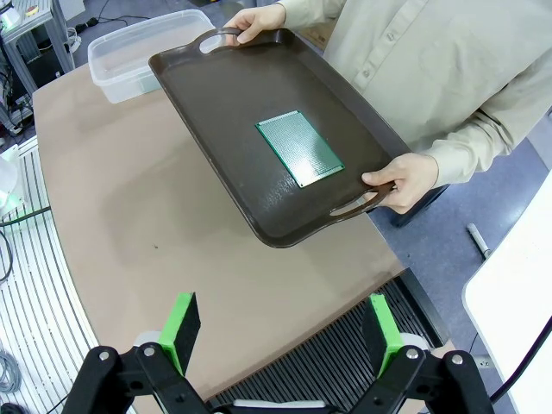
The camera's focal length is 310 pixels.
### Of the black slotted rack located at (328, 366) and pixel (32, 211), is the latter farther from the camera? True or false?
true

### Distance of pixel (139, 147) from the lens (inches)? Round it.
25in

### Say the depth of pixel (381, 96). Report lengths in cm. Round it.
52cm

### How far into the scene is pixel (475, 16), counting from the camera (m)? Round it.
0.32m

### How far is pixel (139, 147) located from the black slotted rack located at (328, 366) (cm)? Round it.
59cm

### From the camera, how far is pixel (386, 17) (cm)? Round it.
43cm

